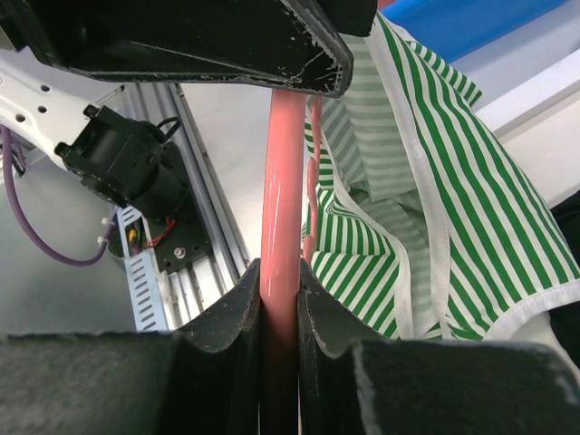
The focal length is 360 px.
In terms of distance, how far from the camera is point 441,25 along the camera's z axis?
0.349 m

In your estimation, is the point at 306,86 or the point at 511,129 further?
the point at 511,129

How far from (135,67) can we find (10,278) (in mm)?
570

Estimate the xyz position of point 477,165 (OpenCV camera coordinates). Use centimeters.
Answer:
(11.5, -3.4, 21.6)

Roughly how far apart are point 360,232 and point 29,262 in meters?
0.503

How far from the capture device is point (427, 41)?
364mm

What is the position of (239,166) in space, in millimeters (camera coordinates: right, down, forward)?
(-65, -70, 462)

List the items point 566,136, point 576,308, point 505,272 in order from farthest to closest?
1. point 566,136
2. point 576,308
3. point 505,272

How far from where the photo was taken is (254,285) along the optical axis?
0.113 meters

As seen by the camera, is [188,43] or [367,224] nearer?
[188,43]

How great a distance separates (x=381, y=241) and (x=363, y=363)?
0.249 m

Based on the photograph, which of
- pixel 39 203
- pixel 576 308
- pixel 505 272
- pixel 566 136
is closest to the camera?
pixel 505 272

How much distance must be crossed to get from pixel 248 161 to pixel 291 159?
0.361 m

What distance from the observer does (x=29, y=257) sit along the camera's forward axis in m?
0.523

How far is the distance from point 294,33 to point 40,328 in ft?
1.726

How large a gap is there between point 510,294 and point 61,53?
9.86 inches

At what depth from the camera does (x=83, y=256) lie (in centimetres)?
48.5

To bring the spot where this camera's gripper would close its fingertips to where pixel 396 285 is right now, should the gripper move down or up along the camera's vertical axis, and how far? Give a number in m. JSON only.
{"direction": "down", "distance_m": 0.029}

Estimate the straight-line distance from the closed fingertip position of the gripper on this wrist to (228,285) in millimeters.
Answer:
255

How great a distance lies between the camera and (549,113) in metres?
0.350

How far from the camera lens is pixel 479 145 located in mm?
215

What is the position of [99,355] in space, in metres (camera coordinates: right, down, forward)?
(-0.018, 0.013, 0.033)

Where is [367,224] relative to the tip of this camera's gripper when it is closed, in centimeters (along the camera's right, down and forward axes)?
(6.4, -1.7, 12.7)

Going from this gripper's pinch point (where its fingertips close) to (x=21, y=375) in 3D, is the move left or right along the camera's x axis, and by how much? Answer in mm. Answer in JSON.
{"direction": "left", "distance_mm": 20}

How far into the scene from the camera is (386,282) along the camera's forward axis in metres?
0.270

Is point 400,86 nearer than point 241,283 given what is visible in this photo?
No

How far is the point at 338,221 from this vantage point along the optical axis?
0.942 feet
